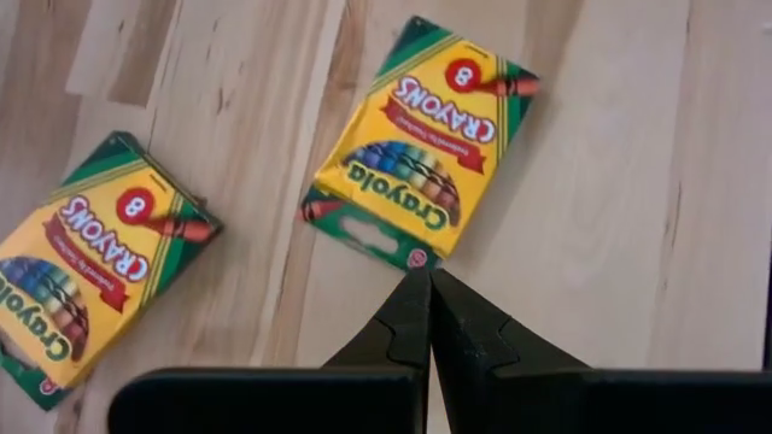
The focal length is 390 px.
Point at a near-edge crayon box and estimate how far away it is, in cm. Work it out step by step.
Position in the image: (405, 172)
Edges: (364, 250), (474, 43)
Apparent size = √((474 - 364)² + (250 - 43)²) = 234 px
Physical size ≈ 11.4 cm
Depth = focal length × physical size / apparent size = 390 × 11.4 / 234 = 19.0 cm
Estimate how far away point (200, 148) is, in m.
0.195
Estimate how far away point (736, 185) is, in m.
0.198
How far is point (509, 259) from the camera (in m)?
0.191
